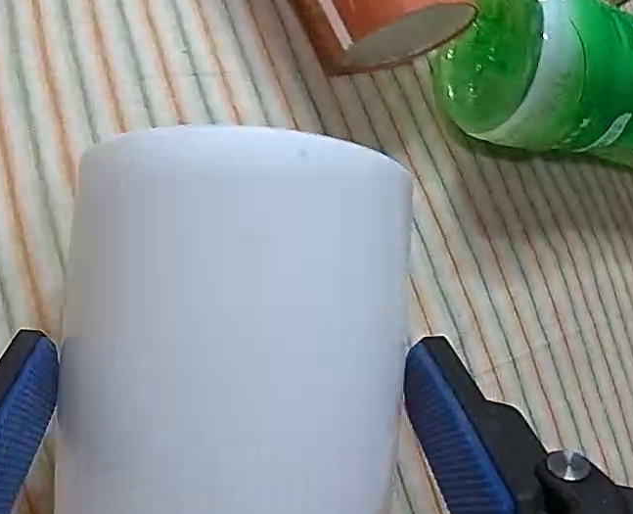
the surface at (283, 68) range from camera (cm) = 19.8
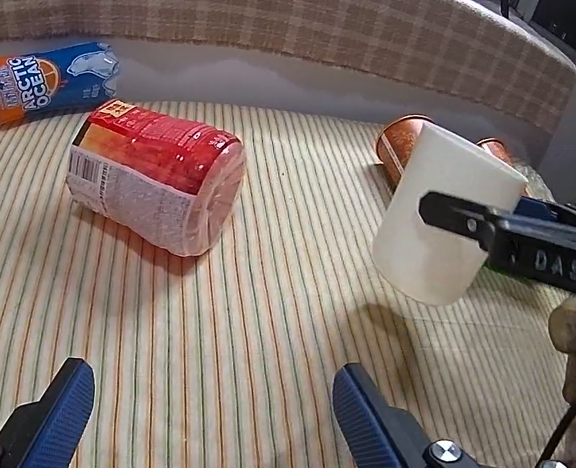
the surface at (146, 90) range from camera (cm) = 41.1
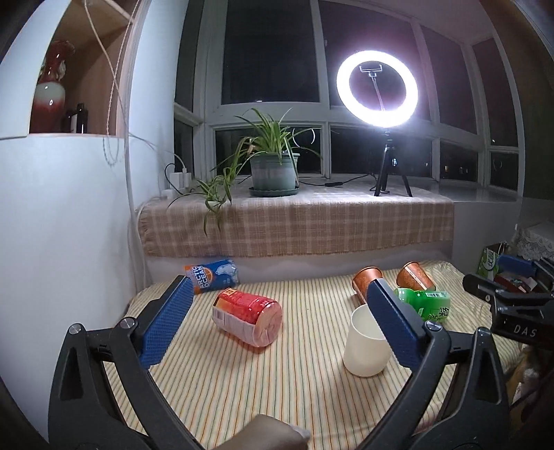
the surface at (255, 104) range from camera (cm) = 108.6
